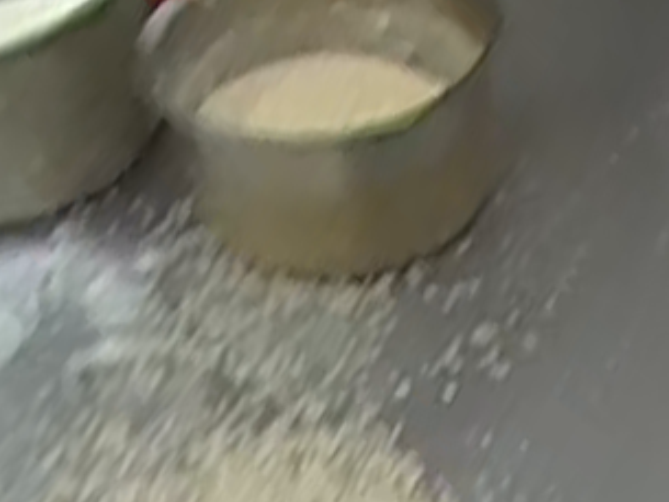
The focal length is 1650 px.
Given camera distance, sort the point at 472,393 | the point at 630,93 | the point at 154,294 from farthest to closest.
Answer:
1. the point at 630,93
2. the point at 154,294
3. the point at 472,393

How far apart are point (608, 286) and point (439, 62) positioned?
0.445ft

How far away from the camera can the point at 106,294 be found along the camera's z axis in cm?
63.6

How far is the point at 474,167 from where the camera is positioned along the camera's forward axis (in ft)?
2.037

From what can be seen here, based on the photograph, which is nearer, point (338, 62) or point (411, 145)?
point (411, 145)

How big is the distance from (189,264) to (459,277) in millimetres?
104

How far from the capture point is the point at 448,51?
669 mm

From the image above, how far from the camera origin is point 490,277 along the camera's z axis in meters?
0.609

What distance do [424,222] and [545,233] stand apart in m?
0.047

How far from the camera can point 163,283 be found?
634mm

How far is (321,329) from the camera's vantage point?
0.603 metres

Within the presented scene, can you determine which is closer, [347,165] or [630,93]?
[347,165]

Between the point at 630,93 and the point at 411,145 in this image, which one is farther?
the point at 630,93

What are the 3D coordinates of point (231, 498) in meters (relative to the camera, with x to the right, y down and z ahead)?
(-0.033, 0.081, 0.550)

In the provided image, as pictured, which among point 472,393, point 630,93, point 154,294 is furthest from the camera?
point 630,93

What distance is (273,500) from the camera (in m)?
0.546

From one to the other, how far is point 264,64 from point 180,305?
12.8 cm

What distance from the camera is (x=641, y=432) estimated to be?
0.547 metres

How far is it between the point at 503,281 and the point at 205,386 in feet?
0.374

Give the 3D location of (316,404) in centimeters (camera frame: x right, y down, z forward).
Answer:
(-0.6, 5.3, 57.6)

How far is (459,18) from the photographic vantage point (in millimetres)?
657

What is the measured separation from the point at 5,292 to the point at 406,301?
0.154m

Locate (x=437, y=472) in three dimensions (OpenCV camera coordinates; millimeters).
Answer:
(34, 73, 545)
